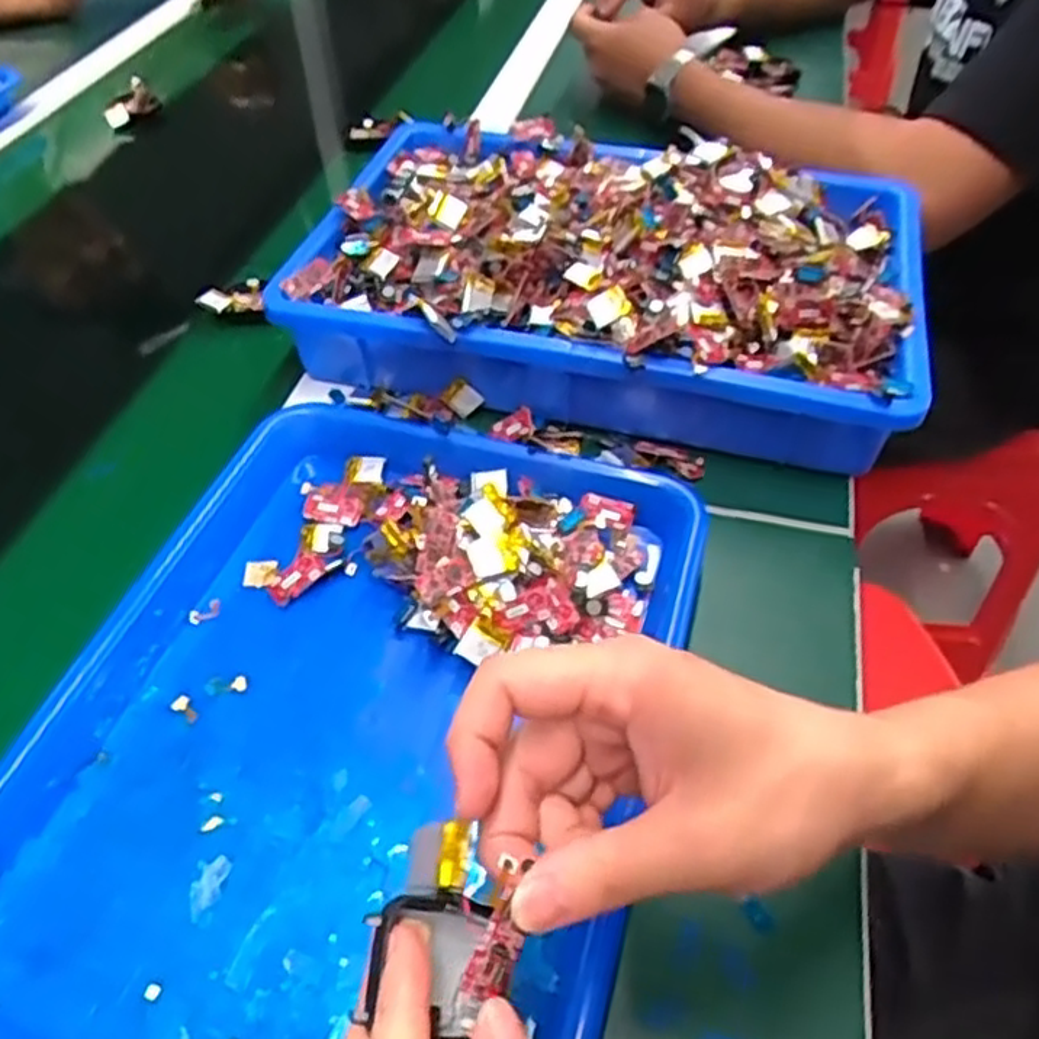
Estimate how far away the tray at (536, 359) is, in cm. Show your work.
Edge pixels: (276, 271), (929, 351)
Actual size ~ 42.0 cm
Size in the image = sqrt((929 - 276)**2 + (351 - 271)**2) = 658 px
Focal length ~ 870 px
Distance = focal length * actual size / size in the image = 870 * 42.0 / 658 = 55.5 cm
